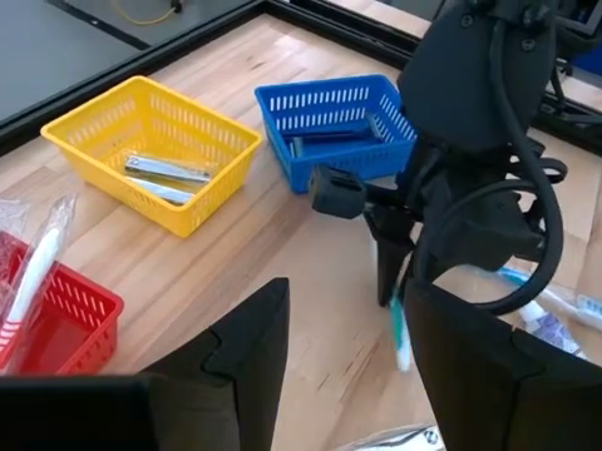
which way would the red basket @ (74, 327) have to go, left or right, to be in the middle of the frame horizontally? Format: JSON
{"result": "right"}
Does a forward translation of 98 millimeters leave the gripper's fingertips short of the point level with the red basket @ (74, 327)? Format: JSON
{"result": true}
